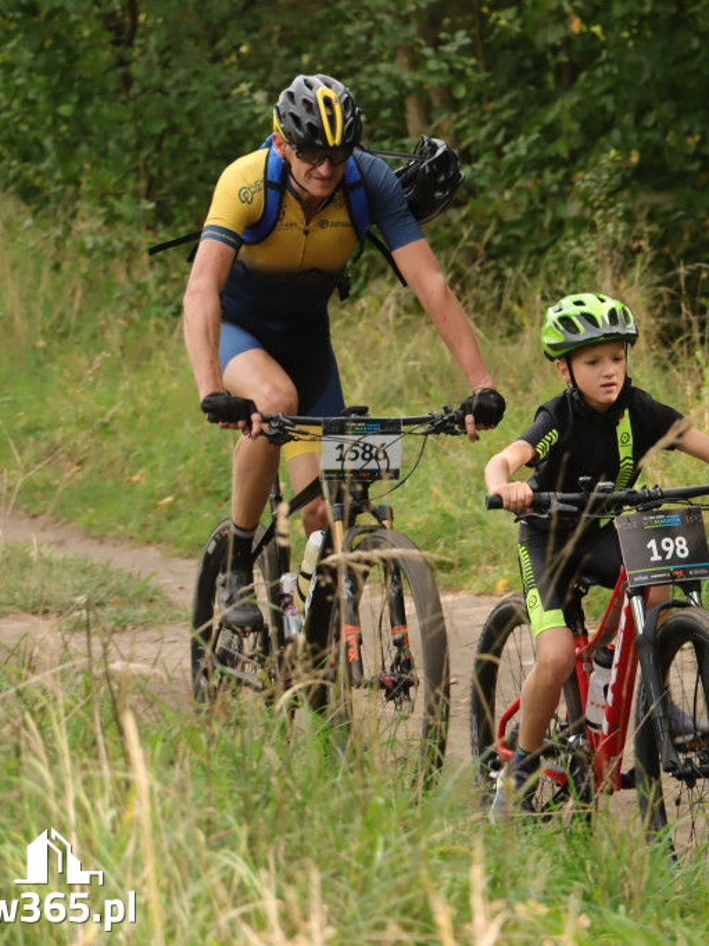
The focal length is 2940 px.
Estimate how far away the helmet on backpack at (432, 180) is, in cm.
1081.2
